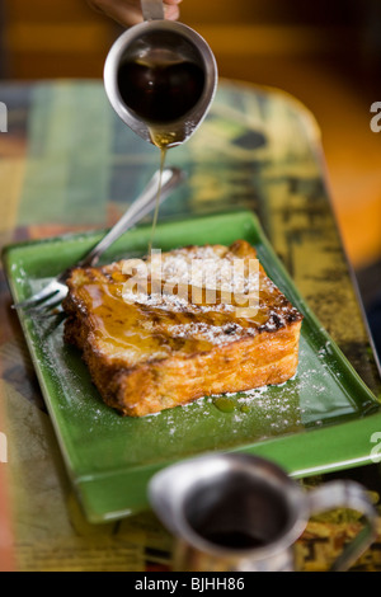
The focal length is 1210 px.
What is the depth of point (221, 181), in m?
0.849
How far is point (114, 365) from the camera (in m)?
0.608
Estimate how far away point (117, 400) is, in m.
0.610
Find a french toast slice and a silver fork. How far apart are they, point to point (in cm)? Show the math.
French toast slice: pixel (180, 329), depth ≈ 62.7 cm
Silver fork: pixel (109, 238), depth ≈ 73.4 cm
Offset across the image ≈ 6.9 cm
Depth offset = 73.4 − 62.7 = 10.7 cm
Straight-line distance = √(offset across the image² + depth offset²) = √(6.9² + 10.7²) = 12.7 cm
